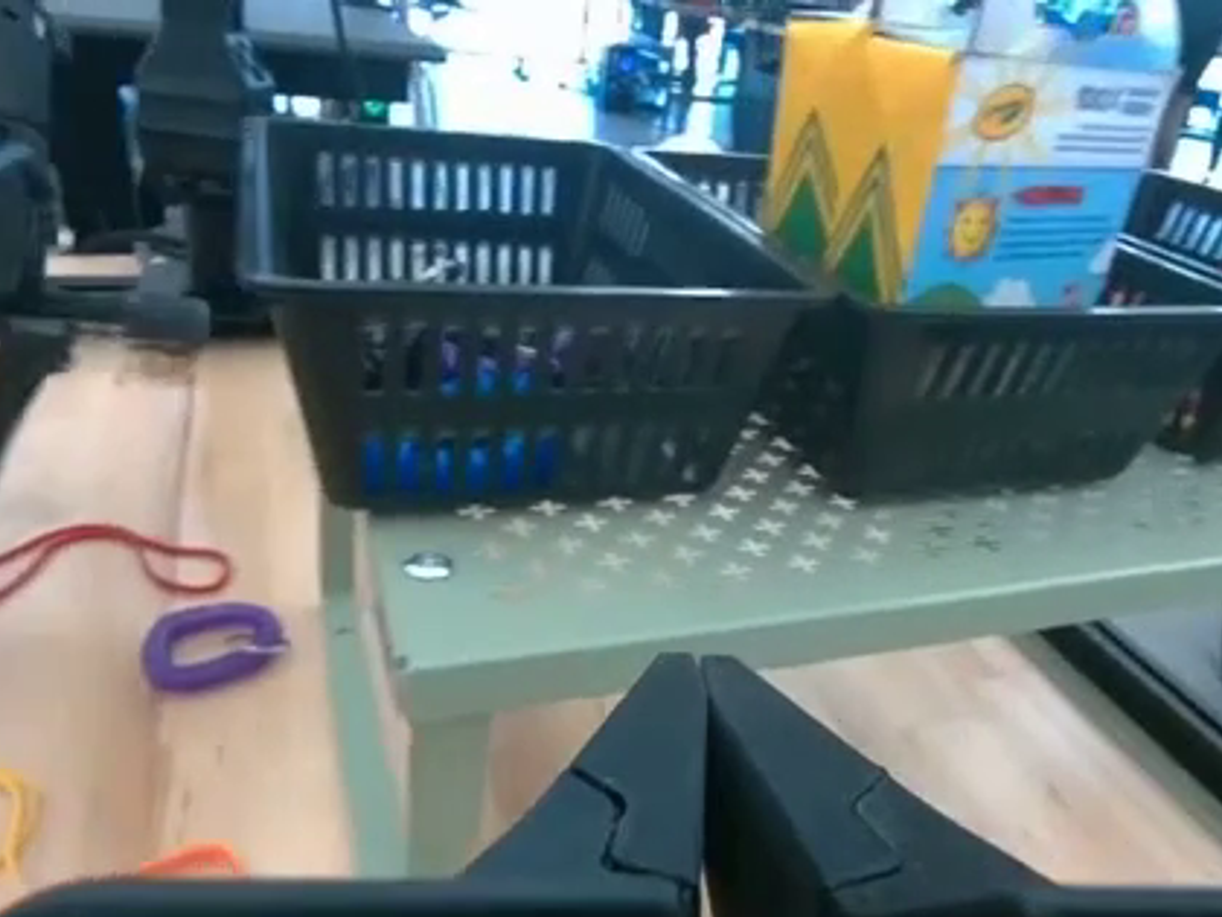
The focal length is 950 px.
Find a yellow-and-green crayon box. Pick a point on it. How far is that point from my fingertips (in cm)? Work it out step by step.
Where the fingertips would meet: at (711, 689), depth ≈ 10.9 cm
Yellow-and-green crayon box: at (967, 120), depth ≈ 18.8 cm
Ahead = object depth − fingertip depth = 18.8 − 10.9 = 7.9 cm
Right of the fingertips ≈ 5.9 cm
Down from the fingertips ≈ -10.0 cm
Total distance = √(ahead² + right² + down²) = √(7.9² + 5.9² + (-10.0)²) = 14.0 cm
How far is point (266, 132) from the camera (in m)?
0.269
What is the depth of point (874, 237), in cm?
20.6
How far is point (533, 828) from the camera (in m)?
0.066
